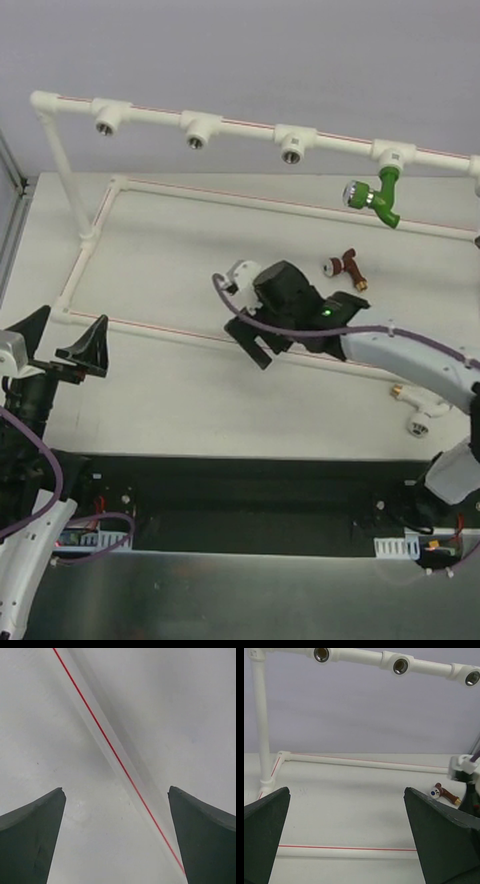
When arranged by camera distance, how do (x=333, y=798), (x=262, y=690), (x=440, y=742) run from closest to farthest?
(x=262, y=690) < (x=333, y=798) < (x=440, y=742)

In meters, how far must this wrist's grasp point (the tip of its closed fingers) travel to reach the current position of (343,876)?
0.316

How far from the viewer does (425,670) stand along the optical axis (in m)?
0.399

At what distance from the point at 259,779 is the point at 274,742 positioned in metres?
0.184

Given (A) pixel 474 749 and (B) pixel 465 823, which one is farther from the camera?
(A) pixel 474 749

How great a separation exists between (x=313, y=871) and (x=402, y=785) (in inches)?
16.45

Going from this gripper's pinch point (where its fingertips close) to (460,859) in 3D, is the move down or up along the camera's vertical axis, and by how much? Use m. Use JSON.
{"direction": "down", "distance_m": 0.018}

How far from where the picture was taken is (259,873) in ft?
0.316

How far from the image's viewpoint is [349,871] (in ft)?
1.305

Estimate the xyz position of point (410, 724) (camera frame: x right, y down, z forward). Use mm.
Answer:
(200, -176, 828)

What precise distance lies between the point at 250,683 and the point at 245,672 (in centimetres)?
3.3

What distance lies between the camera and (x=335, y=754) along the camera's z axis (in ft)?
2.609

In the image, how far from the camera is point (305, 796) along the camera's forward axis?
561 mm

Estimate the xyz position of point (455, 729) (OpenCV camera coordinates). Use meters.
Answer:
(0.429, -0.170, 0.914)

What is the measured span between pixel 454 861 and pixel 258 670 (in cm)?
44.3

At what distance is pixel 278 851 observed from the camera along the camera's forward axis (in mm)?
401

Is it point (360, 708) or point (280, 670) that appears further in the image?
point (360, 708)

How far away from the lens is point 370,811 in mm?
557

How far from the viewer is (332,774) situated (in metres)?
0.677

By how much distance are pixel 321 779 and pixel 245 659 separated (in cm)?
42.1

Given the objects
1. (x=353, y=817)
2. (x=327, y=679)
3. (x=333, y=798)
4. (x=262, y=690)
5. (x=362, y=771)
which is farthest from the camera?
(x=362, y=771)

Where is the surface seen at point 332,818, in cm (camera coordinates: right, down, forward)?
(-8.0, 14.0, 51.1)

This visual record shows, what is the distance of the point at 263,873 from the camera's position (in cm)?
10.1

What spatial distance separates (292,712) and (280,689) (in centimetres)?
8.3

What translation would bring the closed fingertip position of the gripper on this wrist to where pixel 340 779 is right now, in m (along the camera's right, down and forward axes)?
(-0.062, 0.027, 0.510)

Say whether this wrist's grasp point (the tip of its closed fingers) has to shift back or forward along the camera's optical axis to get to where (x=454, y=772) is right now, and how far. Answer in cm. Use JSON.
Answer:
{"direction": "forward", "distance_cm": 16.2}

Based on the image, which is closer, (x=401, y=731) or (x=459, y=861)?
(x=459, y=861)
